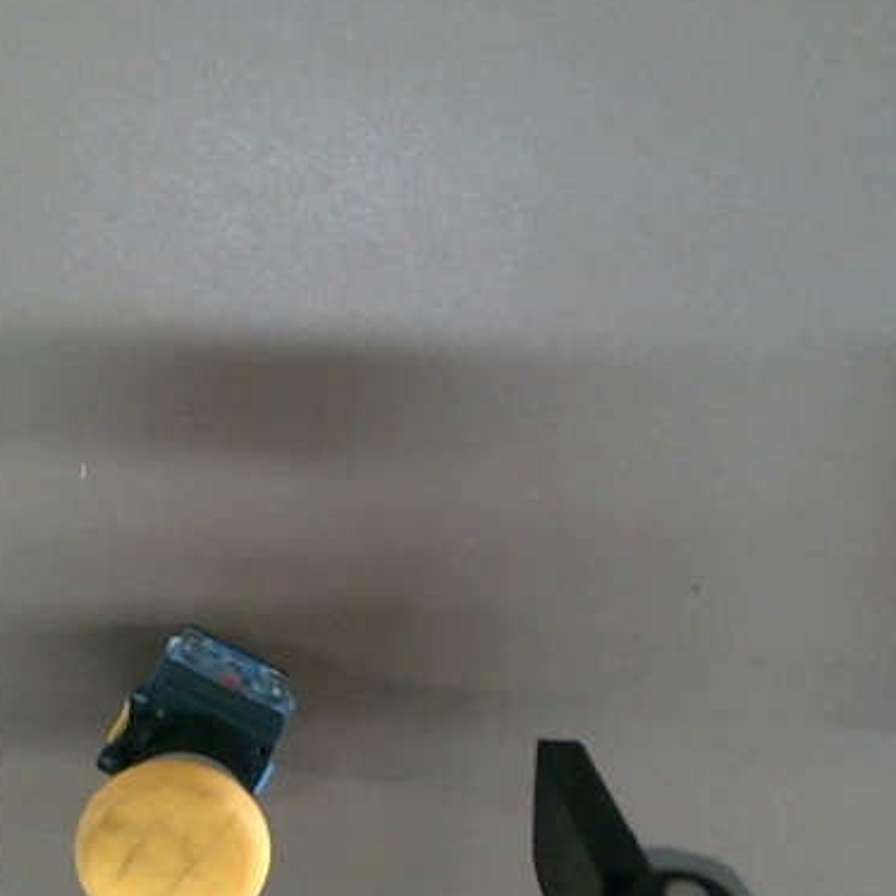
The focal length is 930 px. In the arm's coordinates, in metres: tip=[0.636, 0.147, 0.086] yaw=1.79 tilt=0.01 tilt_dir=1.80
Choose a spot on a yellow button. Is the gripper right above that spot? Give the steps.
Yellow button: at (178, 854)
Where the gripper would land: (288, 605)
Offset right in the image ≈ -0.020 m
Offset up in the image ≈ -0.026 m
Image right, in the arm's axes = (cos(yaw), sin(yaw)) = (cos(1.79), sin(1.79)) = (-0.217, 0.976)
Image up, in the arm's axes = (-sin(yaw), cos(yaw)) = (-0.976, -0.217)
Move = offset right · image right + offset up · image up = -0.020 · (-0.217, 0.976) + (-0.026) · (-0.976, -0.217) = (0.030, -0.014) m
Target = tip + move = (0.636, 0.147) + (0.030, -0.014) = (0.666, 0.133) m
Distance to move = √(0.030² + (-0.014)²) = 0.033 m
Lined up (within 0.02 m)? 0.033 ≥ 0.02, so no
